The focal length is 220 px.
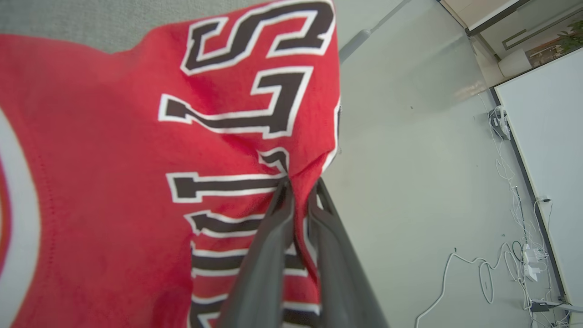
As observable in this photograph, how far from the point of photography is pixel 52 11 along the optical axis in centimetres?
12.9

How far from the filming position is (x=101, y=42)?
5.61 inches

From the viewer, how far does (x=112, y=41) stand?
147 millimetres

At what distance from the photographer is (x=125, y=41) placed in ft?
0.498

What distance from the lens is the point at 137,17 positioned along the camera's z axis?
0.532 ft

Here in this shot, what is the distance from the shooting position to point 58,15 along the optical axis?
0.429 feet

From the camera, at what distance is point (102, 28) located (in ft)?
0.475

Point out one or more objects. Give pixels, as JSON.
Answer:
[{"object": "red shirt", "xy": [114, 160]}]
